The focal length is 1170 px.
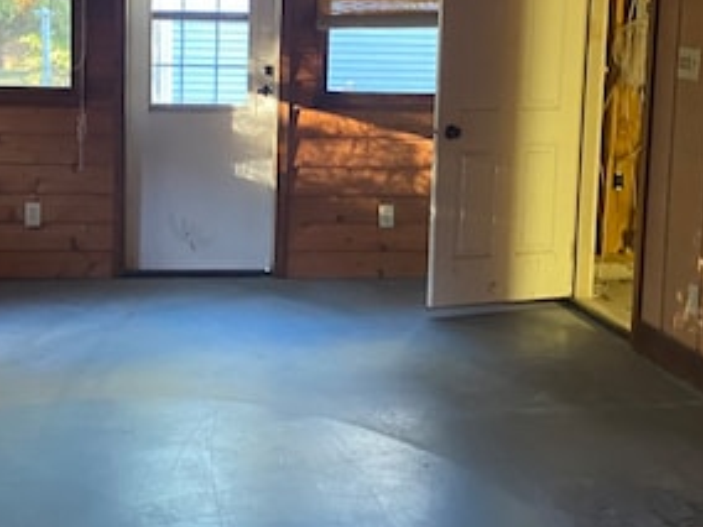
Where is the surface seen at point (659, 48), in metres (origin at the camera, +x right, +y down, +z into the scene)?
(1.23, -0.87, 4.75)

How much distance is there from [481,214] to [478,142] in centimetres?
33

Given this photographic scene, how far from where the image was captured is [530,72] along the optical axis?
17.7 feet

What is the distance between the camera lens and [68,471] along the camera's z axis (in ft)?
11.0

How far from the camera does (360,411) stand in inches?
159

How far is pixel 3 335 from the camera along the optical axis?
15.6ft

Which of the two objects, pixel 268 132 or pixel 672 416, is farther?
pixel 268 132

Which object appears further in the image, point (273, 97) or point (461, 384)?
point (273, 97)

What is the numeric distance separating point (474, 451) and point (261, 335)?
4.79ft

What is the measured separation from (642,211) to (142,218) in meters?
2.49

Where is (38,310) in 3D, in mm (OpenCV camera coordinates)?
(-1411, 214, 5177)

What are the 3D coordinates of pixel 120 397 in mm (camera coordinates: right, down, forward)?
(-806, 464, 4043)

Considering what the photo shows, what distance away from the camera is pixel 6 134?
559cm

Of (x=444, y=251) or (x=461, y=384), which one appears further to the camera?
(x=444, y=251)

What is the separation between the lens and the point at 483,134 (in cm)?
533

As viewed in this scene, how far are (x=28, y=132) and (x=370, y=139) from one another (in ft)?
5.71

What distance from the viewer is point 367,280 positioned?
6101 mm

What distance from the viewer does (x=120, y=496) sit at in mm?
3211

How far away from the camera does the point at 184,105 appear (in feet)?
19.2

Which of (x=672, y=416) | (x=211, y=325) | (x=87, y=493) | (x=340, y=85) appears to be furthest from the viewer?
(x=340, y=85)

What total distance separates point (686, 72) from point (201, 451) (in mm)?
2374

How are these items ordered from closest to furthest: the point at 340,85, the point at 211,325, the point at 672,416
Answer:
the point at 672,416 → the point at 211,325 → the point at 340,85

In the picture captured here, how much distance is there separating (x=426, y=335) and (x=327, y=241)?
1.18 m
